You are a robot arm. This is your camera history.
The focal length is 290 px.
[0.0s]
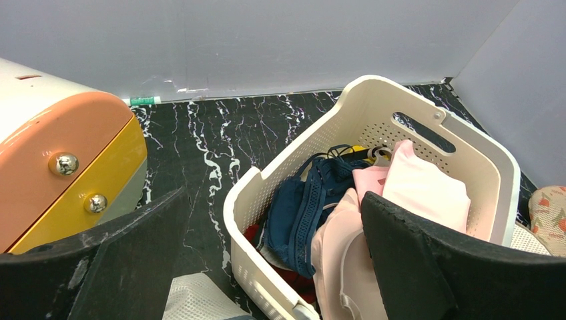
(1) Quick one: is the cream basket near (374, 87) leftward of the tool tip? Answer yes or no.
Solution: no
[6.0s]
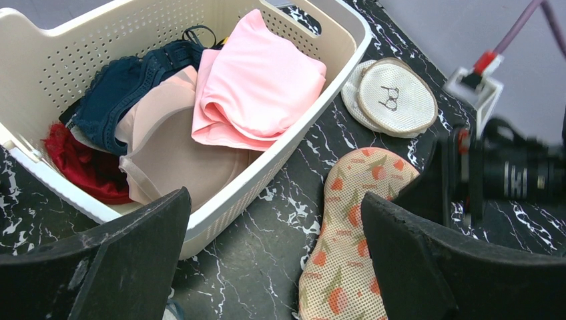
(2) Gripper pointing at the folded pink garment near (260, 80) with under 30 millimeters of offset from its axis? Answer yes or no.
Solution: no
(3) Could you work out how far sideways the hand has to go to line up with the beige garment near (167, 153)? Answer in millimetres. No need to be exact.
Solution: 120 millimeters to the left
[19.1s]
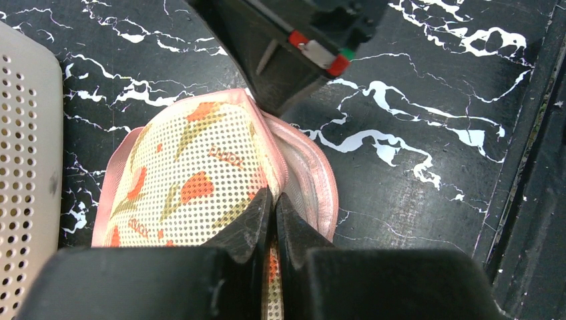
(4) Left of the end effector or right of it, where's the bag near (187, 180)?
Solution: left
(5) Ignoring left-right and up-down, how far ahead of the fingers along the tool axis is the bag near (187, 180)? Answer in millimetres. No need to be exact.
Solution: about 18 millimeters
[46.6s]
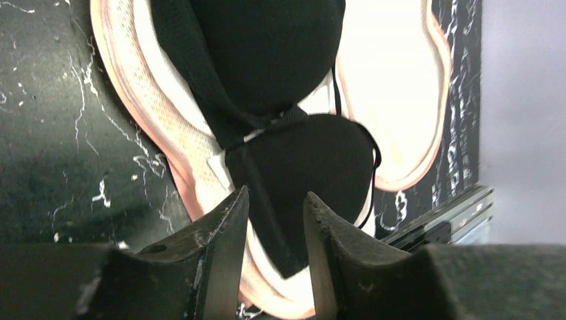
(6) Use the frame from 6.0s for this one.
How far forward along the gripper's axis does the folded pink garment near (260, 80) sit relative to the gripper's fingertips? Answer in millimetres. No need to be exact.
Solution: about 219 millimeters
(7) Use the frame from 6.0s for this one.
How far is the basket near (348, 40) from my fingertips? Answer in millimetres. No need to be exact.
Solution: about 306 millimeters
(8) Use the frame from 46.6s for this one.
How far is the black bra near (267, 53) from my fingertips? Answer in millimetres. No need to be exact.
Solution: about 96 millimeters
